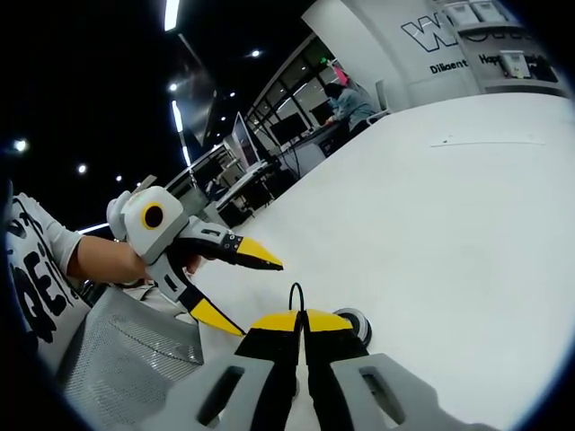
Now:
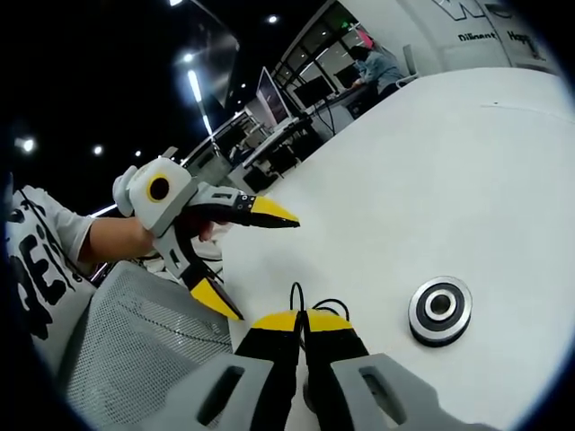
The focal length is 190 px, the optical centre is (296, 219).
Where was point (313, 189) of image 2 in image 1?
[273, 235]
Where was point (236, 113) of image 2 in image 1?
[215, 146]
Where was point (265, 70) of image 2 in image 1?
[239, 114]
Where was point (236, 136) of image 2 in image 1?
[213, 170]
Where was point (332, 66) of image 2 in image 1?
[309, 102]
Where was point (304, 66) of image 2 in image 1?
[281, 102]
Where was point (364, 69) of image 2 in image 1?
[337, 106]
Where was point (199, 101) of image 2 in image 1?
[179, 131]
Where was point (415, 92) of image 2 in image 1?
[377, 133]
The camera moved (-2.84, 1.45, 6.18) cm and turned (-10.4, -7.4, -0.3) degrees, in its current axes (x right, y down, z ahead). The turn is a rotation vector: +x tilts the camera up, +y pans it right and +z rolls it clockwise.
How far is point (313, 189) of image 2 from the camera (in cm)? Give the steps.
Match in image 1: (273, 235)
Lens distortion: small
Corrected for the turn = (273, 235) rotated by (10.4, 7.4, 0.3) degrees = (298, 200)
Parallax in x = 298 - 313 = -15 px
Pixels from centre = 298 - 296 = 2 px
Depth = (focal length · move right - pixels from centre · move ahead) / parallax = (190 · (-2.84) - 2 · 6.18) / (-15) = (-539.6 - 12.36) / (-15) = -551.96 / (-15) = 36.8 cm
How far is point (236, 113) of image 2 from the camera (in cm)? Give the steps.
Match in image 1: (215, 146)
Lens distortion: too large to triangulate
Estimated depth ≈ 445.3 cm
